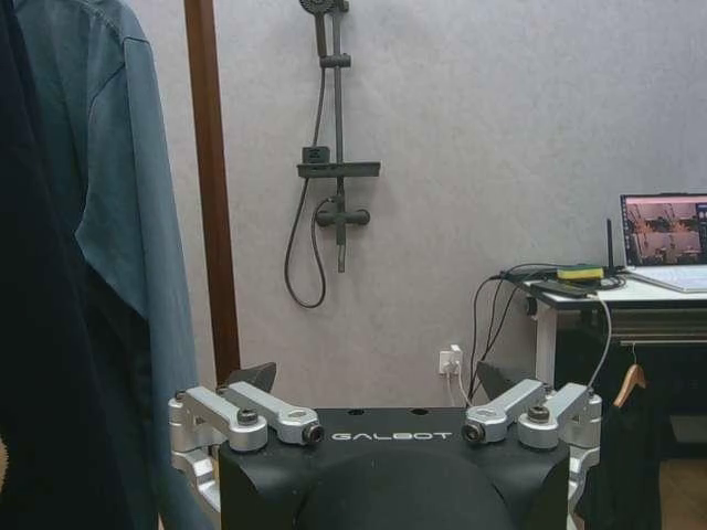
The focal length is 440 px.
the spot at (338, 30) camera range ... 1.43 m.
the spot at (341, 161) distance from the spot at (547, 341) ... 0.88 m.
camera depth of the spot at (547, 341) ... 1.34 m.
